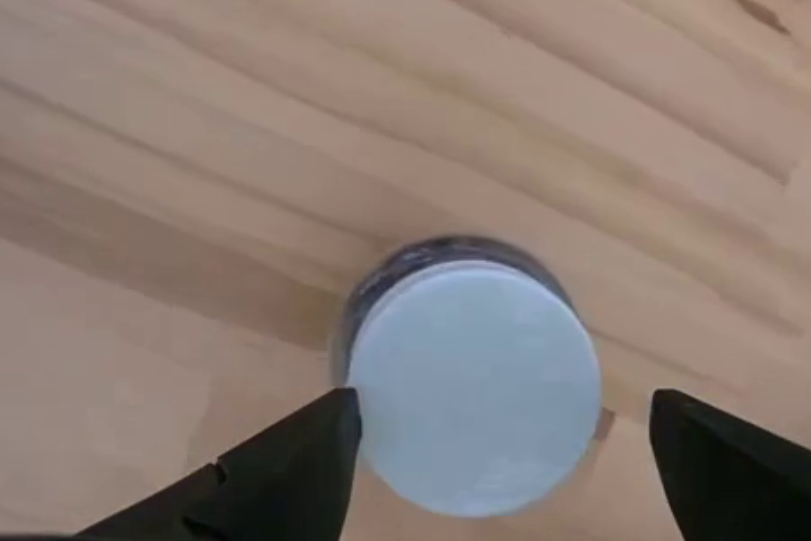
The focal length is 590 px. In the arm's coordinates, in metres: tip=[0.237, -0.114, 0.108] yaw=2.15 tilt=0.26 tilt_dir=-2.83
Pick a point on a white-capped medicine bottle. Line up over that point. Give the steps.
White-capped medicine bottle: pixel (470, 398)
Where the gripper would land: (508, 401)
Error right in the image ≈ -0.008 m
Error up in the image ≈ 0.000 m
Image right, in the arm's axes = (cos(yaw), sin(yaw)) = (cos(2.15), sin(2.15)) = (-0.547, 0.837)
Image up, in the arm's axes = (-sin(yaw), cos(yaw)) = (-0.837, -0.547)
Move = error right × image right + error up × image up = -0.008 × (-0.547, 0.837) + 0.000 × (-0.837, -0.547) = (0.004, -0.007) m
Goal = tip + move = (0.237, -0.114) + (0.004, -0.007) = (0.241, -0.121) m
Length of the move = √(0.004² + (-0.007)²) = 0.008 m
Lined up already (within 0.02 m)? 0.008 < 0.02, so yes
